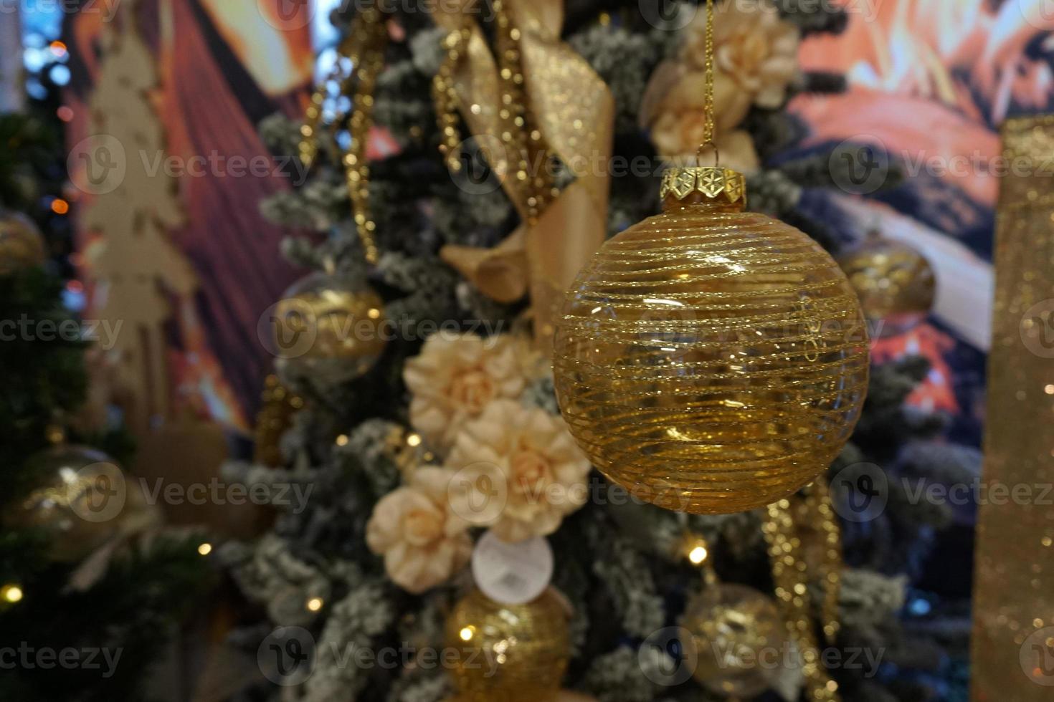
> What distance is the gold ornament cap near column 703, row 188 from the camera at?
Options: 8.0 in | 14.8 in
14.8 in
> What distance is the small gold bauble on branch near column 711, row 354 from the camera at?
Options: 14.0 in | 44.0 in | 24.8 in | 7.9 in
14.0 in
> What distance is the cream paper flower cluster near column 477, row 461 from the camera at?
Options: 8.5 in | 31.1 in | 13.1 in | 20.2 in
20.2 in
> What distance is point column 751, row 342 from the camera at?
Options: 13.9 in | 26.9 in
13.9 in
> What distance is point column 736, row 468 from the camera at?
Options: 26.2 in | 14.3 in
14.3 in
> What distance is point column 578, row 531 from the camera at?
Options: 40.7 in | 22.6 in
22.6 in
